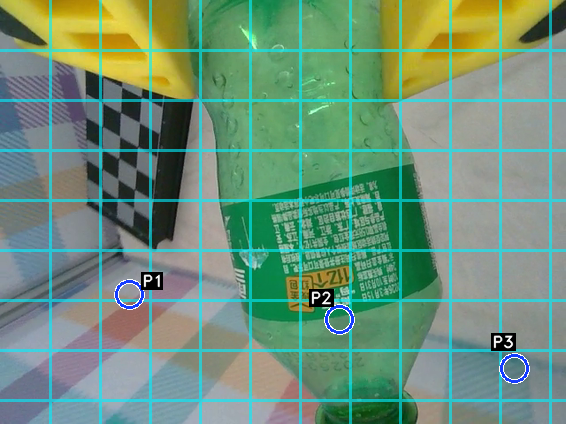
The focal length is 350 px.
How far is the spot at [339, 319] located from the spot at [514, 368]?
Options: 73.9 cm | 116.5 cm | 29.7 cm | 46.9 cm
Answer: 46.9 cm
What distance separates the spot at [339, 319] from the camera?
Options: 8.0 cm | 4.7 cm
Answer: 8.0 cm
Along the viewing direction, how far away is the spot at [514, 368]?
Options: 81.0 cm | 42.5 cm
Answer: 42.5 cm
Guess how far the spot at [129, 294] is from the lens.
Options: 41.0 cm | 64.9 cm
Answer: 64.9 cm
